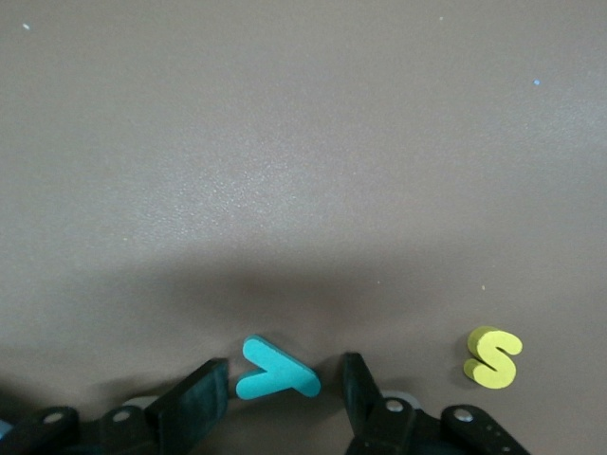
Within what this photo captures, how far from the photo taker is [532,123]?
6.45 inches

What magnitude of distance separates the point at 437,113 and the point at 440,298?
0.263ft

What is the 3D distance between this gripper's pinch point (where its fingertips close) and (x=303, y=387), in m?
0.021

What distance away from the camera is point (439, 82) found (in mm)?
160

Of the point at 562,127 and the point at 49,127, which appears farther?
the point at 562,127

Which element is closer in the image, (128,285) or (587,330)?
(128,285)

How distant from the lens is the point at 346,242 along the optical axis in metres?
0.154

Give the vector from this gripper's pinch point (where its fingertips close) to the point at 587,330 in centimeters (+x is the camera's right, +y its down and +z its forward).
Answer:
(13.8, -1.7, 0.1)

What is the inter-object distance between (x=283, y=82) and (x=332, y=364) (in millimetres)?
119

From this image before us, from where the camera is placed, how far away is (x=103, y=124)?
144mm

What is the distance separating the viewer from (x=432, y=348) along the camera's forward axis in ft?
0.516

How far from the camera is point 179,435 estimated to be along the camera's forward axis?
92mm

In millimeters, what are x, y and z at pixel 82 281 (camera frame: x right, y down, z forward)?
(-88, 19, 142)

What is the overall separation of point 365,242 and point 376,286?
0.019 m

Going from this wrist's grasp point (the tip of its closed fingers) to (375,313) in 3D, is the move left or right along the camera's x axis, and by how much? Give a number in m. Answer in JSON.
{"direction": "right", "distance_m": 0.039}

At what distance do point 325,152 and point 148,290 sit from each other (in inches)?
3.58

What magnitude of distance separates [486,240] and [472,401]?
0.231 ft

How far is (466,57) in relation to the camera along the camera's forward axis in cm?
16.1

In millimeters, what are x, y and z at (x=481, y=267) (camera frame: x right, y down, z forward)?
(77, 16, 160)

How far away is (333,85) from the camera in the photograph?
0.507 feet

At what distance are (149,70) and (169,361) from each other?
0.117m

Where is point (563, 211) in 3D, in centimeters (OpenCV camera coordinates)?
(11.7, -0.9, 16.5)

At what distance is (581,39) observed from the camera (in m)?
0.167

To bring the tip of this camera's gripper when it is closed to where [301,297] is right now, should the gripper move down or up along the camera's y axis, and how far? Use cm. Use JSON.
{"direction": "up", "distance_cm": 3.5}
